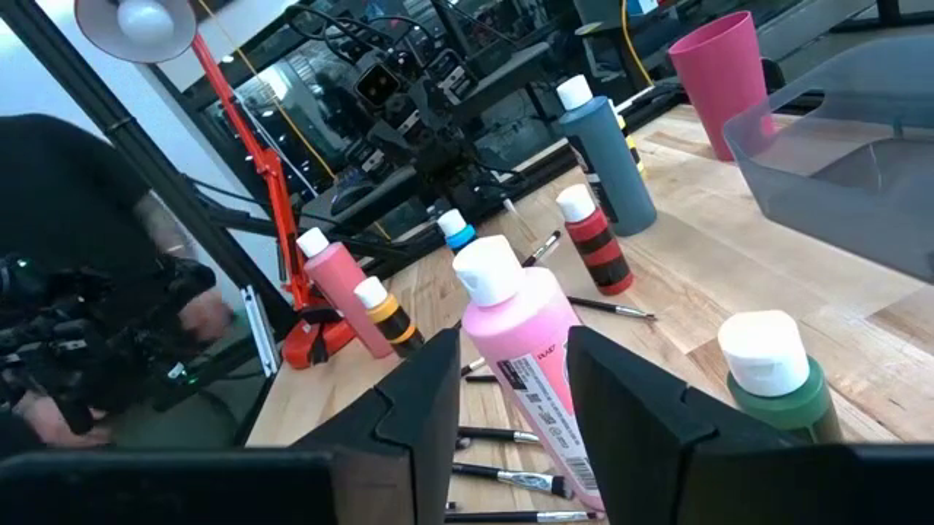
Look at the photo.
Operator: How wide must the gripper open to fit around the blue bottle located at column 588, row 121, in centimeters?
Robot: about 4.8 centimeters
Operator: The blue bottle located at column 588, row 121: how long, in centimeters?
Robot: about 16.6 centimeters
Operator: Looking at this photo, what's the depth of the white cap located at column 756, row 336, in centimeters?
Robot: about 17.4 centimeters
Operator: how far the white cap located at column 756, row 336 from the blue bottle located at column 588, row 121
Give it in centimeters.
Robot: about 31.1 centimeters
